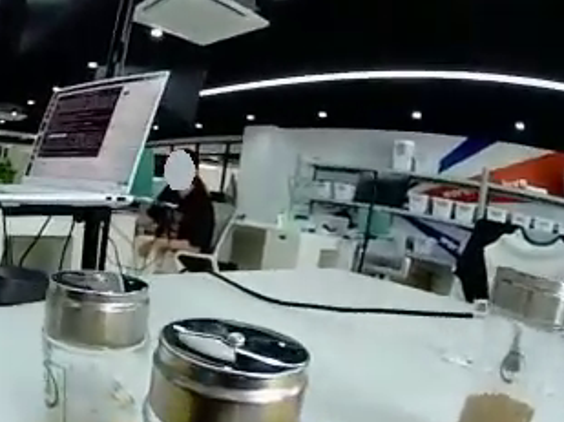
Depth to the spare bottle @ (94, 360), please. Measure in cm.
12 cm
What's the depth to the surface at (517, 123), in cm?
434 cm
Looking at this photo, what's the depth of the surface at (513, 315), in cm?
18 cm
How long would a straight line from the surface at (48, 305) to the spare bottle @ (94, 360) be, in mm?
30 mm
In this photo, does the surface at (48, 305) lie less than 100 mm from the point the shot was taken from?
no
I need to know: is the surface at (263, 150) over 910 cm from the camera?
no
